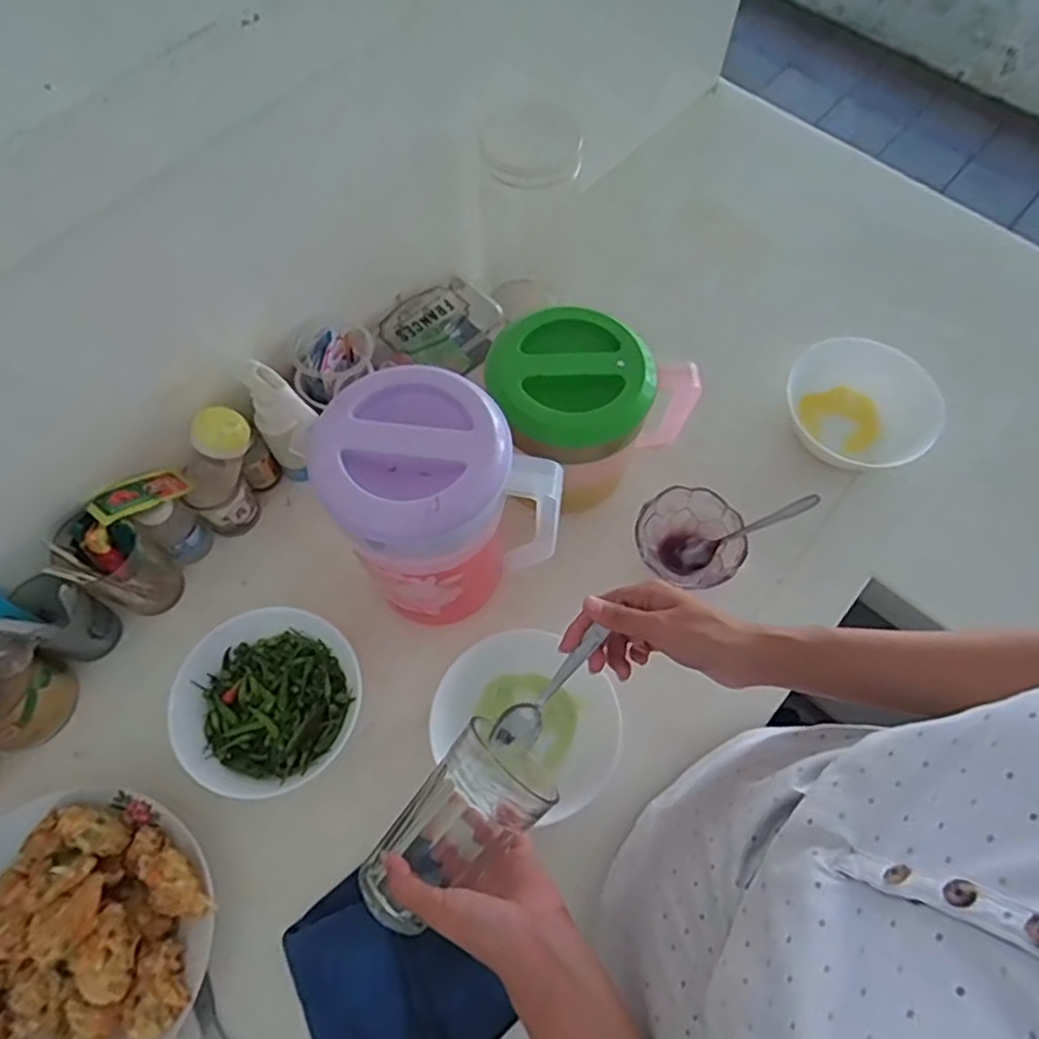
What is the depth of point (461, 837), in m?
0.435
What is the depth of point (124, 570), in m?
0.553
